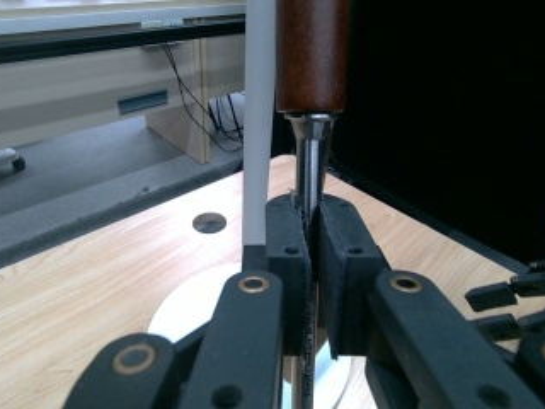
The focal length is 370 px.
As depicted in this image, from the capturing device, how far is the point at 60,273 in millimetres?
441

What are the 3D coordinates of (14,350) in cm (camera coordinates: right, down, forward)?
(-25.6, 14.4, 35.9)

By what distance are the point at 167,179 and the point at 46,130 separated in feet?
1.743

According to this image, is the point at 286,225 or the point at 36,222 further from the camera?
the point at 36,222

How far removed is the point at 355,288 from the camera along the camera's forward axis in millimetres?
79

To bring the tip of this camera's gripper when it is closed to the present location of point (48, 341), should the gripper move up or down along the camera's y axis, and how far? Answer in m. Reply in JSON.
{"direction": "down", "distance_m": 0.132}

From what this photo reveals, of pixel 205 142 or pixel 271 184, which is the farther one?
pixel 205 142

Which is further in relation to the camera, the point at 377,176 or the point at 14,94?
the point at 377,176

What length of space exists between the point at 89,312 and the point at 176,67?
1289mm

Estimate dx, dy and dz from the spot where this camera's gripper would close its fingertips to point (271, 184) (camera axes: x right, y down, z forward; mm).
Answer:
(-10, -41, 514)

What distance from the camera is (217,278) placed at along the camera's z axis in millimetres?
439

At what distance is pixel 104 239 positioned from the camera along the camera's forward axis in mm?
495

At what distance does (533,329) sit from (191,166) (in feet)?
5.326

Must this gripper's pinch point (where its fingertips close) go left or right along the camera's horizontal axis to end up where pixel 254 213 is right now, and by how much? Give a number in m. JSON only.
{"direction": "left", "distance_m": 0.021}

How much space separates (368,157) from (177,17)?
90.5 centimetres

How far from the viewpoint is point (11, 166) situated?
164.6cm

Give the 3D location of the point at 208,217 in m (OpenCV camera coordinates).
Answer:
(-0.095, 0.019, 0.548)

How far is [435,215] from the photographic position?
1.398 metres

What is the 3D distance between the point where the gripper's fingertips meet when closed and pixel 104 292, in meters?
0.383

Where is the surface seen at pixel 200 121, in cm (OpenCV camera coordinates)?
(-33.1, -37.7, 168.2)

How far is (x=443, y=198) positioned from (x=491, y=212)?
161 millimetres

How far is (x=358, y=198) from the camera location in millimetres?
611

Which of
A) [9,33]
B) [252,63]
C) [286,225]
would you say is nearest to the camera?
[286,225]

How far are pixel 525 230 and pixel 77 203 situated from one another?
1631mm

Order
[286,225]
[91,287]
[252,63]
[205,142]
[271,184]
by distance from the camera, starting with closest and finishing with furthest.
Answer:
1. [286,225]
2. [252,63]
3. [91,287]
4. [271,184]
5. [205,142]

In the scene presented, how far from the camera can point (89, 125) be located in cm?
135.7

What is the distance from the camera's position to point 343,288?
79 millimetres
